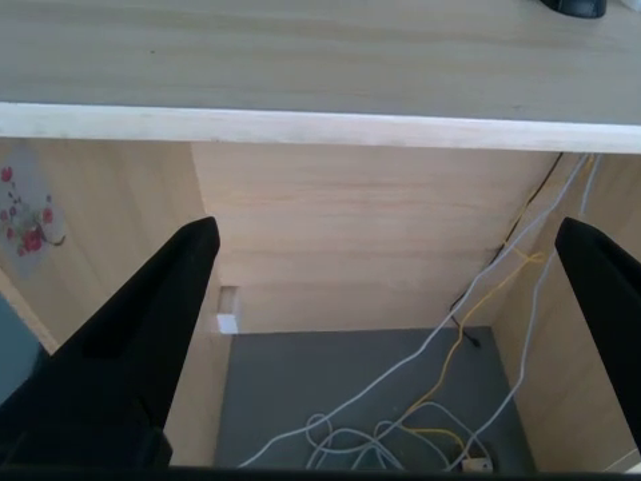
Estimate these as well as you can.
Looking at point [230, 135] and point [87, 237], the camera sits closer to point [230, 135].
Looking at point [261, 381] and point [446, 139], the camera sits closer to point [446, 139].
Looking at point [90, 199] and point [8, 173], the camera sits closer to point [8, 173].
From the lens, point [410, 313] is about 114.0 centimetres away.
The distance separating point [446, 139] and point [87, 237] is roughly 34.8 centimetres.
